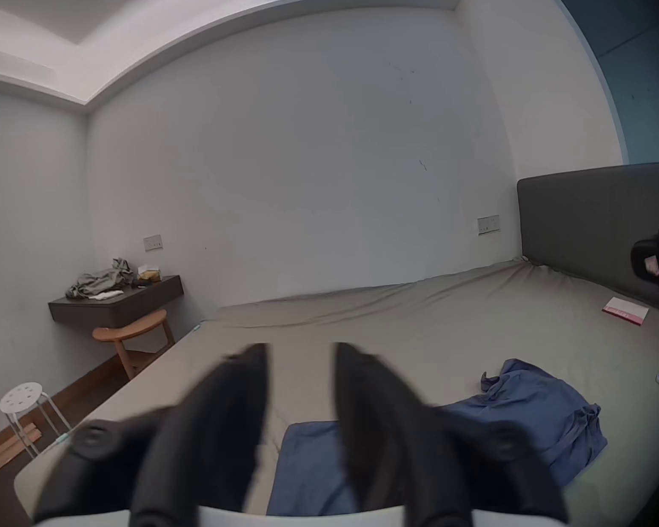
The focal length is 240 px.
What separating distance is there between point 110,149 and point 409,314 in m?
2.331

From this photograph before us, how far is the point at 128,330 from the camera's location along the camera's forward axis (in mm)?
852

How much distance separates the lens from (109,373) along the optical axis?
1.344m

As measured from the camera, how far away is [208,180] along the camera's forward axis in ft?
4.195

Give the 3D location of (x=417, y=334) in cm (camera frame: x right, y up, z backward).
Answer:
(32.1, -26.0, -82.4)

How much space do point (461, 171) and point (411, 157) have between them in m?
0.326

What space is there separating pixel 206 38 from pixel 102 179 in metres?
1.367

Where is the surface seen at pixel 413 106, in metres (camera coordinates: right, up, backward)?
(0.518, 0.894, -1.167)

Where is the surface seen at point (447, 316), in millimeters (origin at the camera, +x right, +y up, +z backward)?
(478, -217, -897)

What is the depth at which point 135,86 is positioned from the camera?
1097 millimetres

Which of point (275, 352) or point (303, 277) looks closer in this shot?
point (275, 352)

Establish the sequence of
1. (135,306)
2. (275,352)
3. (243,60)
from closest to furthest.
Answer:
(275,352) → (135,306) → (243,60)

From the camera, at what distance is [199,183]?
1283 millimetres

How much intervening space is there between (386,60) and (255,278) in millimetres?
1583

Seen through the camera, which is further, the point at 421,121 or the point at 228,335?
the point at 421,121

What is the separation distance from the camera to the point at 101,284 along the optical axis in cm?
106.7

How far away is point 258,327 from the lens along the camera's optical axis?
1.082 m

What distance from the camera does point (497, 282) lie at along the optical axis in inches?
42.02

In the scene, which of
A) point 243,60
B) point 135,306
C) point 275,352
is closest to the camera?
point 275,352

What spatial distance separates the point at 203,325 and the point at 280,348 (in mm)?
555

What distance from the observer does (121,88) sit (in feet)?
3.488

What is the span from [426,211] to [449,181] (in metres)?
0.231

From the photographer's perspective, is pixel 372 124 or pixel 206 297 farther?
pixel 206 297
